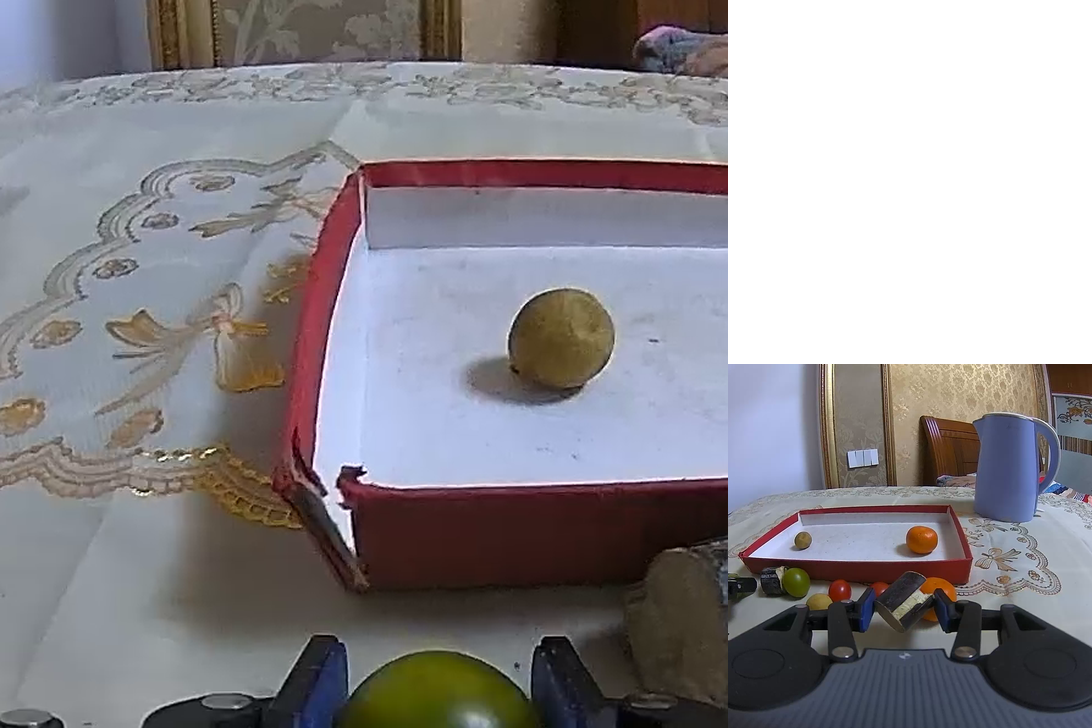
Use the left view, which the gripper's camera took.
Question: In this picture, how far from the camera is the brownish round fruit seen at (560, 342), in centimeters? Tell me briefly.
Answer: About 25.4 cm.

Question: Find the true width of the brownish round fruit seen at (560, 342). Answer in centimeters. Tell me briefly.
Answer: It's about 3.3 cm across.

